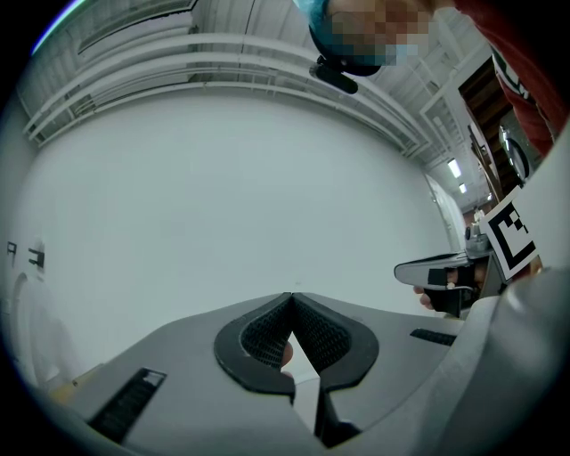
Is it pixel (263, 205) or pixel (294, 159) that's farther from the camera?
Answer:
That's pixel (294, 159).
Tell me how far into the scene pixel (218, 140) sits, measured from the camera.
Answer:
Close to 65.4 cm.
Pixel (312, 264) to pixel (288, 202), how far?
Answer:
The distance is about 30.8 cm.
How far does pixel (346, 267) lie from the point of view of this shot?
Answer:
Maybe 61.6 cm.
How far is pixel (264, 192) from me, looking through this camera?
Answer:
Its depth is about 62.3 cm.
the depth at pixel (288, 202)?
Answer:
Its depth is about 64.2 cm.
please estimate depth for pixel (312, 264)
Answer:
57.0 cm, roughly.
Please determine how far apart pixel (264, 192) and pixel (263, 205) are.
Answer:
About 6.9 cm apart.
